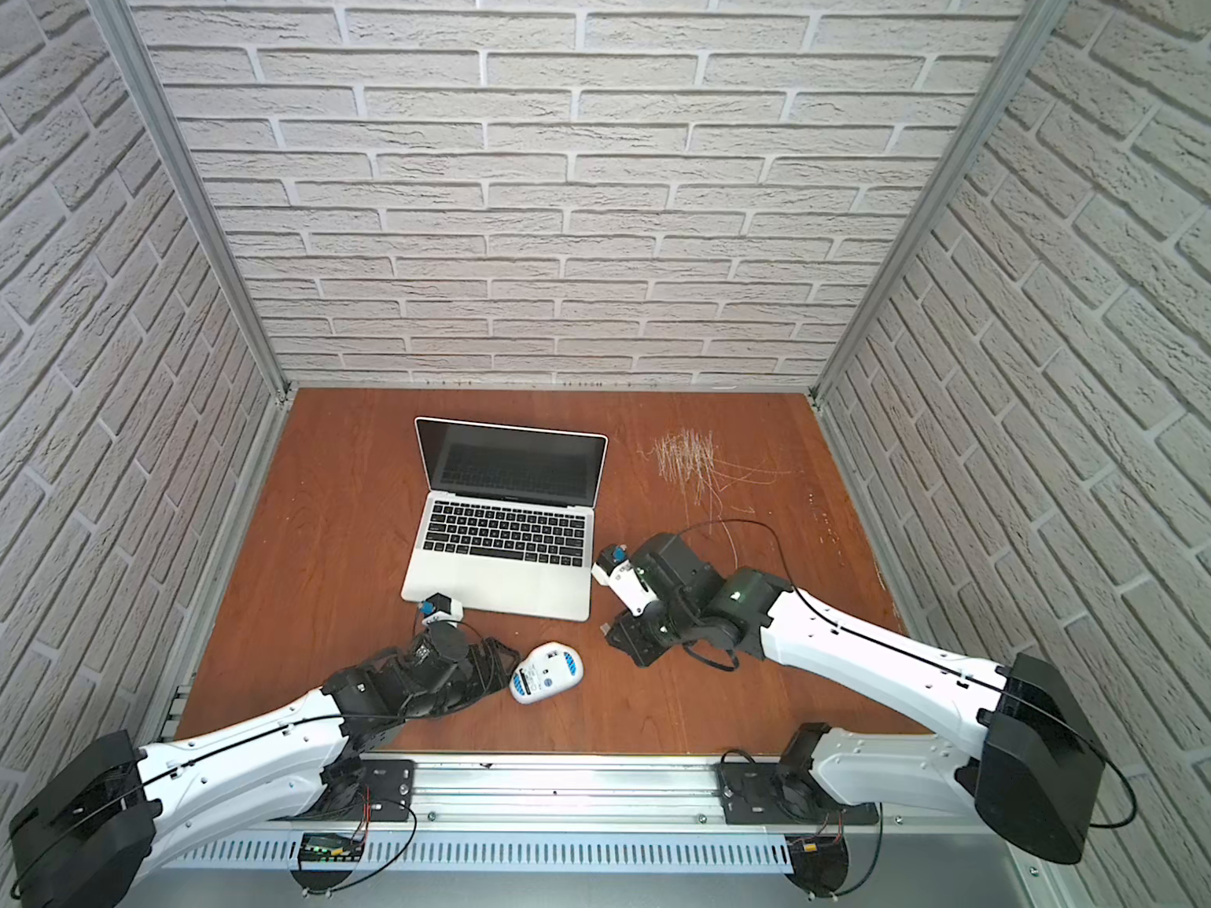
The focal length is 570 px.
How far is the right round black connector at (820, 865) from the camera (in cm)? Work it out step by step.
Actual size ≈ 7.4 cm
Edges: (790, 865), (849, 865)
Size in the image = 849 − 790 = 59 px
Distance = focal length × actual size / size in the image = 570 × 7.4 / 59 = 71.5 cm
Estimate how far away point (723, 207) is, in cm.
95.5
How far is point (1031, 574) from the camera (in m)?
0.752
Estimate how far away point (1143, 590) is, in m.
0.617
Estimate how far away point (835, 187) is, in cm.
92.9
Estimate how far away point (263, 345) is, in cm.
116.0
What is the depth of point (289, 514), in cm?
102.8
